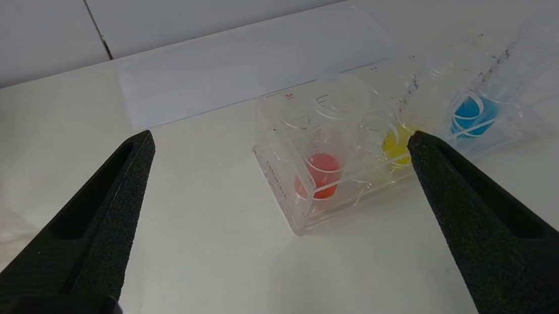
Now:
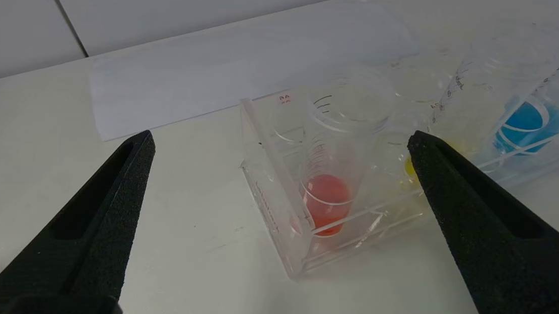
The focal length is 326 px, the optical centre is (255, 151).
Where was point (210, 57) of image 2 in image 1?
[220, 59]
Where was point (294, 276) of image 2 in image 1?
[298, 231]
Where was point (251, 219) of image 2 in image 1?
[262, 190]
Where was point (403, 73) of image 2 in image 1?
[382, 72]
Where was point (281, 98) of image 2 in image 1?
[282, 94]
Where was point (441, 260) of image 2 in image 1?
[408, 218]
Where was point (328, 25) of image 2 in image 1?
[319, 30]
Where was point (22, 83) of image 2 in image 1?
[60, 83]
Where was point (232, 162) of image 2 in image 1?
[245, 147]
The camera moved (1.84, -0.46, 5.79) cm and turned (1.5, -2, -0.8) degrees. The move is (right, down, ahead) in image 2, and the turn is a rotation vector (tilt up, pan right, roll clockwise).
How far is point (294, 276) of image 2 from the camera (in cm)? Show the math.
In image 1: (298, 231)
Lens distortion: small
Corrected for the turn = (298, 231) rotated by (-1.5, 2, 0.8) degrees = (309, 241)
Shift in y = 241 − 276 = -35 px
Pixels from centre = 241 − 151 = 90 px
Depth = (focal length × move down − pixels from centre × move ahead) ÷ shift = (326 × (-0.46) − 90 × 5.79) ÷ (-35) = (-149.96 − 521.1) ÷ (-35) = -671.06 ÷ (-35) = 19.2 cm
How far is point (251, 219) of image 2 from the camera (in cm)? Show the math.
In image 1: (262, 190)
Lens distortion: small
Corrected for the turn = (262, 190) rotated by (-1.5, 2, 0.8) degrees = (273, 199)
Shift in x = 273 − 251 = 22 px
Pixels from centre = 273 − 255 = 18 px
Depth = (focal length × move right − pixels from centre × move ahead) ÷ shift = (326 × 1.84 − 18 × 5.79) ÷ 22 = (599.84 − 104.22) ÷ 22 = 495.62 ÷ 22 = 22.5 cm
